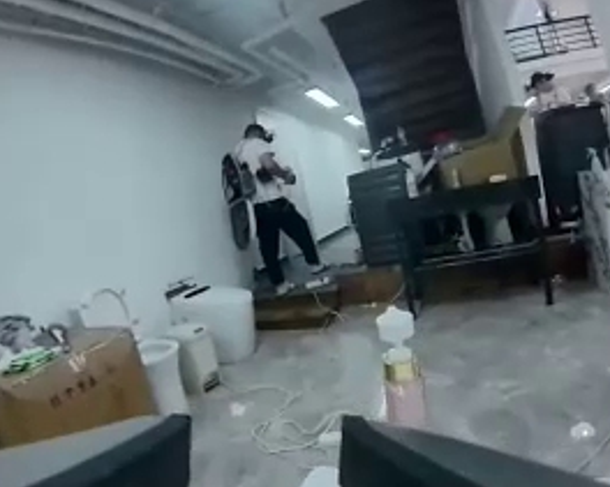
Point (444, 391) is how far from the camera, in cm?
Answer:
151.2 cm.
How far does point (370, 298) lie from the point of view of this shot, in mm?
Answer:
Roughly 2995 mm.
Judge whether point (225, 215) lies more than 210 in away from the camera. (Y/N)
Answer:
N
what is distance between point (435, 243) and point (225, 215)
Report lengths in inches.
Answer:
Approximately 79.5 in.
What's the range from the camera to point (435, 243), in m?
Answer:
2.990 m.
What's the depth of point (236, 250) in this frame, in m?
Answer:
Point (236, 250) sits about 3.513 m away.
